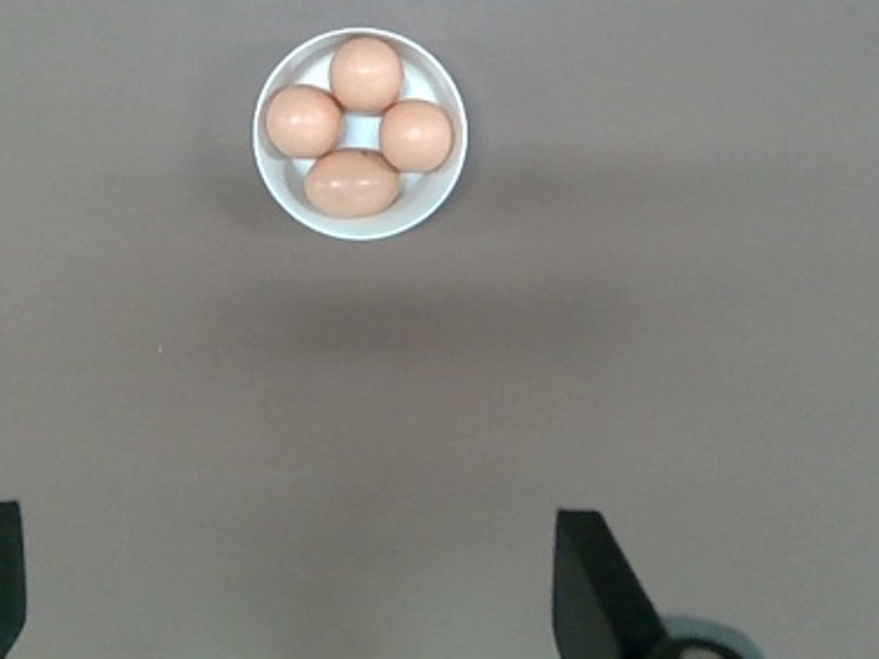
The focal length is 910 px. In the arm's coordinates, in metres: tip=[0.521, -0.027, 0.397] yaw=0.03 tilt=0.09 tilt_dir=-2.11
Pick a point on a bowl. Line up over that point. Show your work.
Bowl: at (361, 218)
Going straight down, the gripper lands at: (361, 183)
Gap right in the image ≈ -0.001 m
Gap up in the image ≈ -0.021 m
Image right, in the arm's axes = (cos(yaw), sin(yaw)) = (cos(0.03), sin(0.03)) = (1.000, 0.030)
Image up, in the arm's axes = (-sin(yaw), cos(yaw)) = (-0.030, 1.000)
Move = gap right · image right + gap up · image up = -0.001 · (1.000, 0.030) + (-0.021) · (-0.030, 1.000) = (0.000, -0.021) m
Target = tip + move = (0.521, -0.027) + (0.000, -0.021) = (0.521, -0.048) m
Distance to move = √(0.000² + (-0.021)²) = 0.021 m
Lined up before moving (within 0.02 m)? 0.021 ≥ 0.02, so no
